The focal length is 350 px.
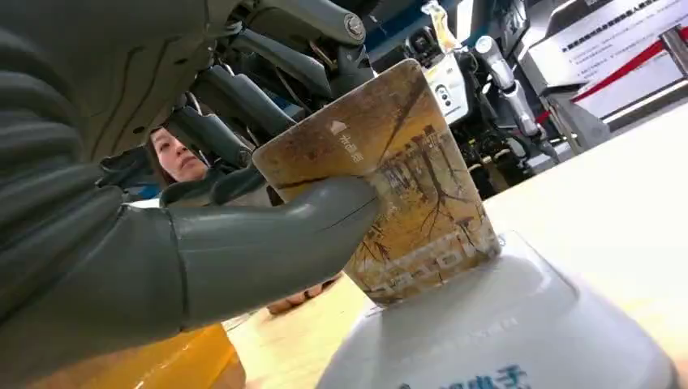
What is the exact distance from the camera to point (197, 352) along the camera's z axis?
0.215 metres

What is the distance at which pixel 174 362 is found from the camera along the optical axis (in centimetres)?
20.0

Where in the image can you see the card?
(398,174)

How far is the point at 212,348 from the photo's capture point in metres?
0.226

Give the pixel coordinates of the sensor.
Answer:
(502, 332)
